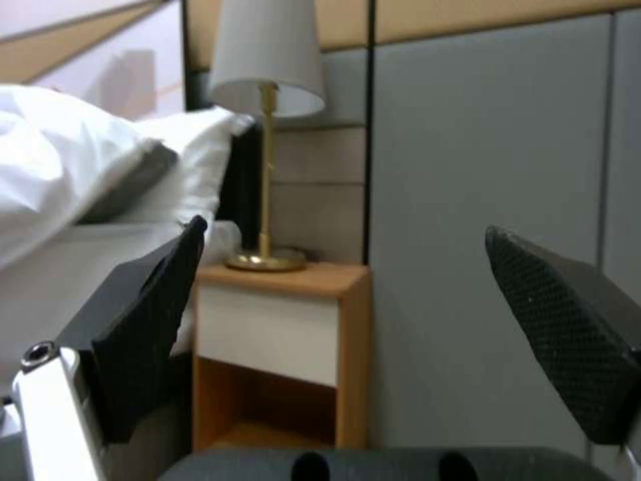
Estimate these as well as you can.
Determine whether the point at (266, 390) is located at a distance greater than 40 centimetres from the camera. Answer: Yes
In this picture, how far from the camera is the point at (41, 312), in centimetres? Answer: Approximately 50.9 centimetres.
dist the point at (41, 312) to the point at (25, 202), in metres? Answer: Looks like 0.132 metres.
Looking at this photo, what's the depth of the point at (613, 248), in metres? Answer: The camera is 0.714 metres from the point at (613, 248).
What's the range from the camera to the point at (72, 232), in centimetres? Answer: Looks like 57.4 centimetres.
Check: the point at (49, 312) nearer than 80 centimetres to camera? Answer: Yes
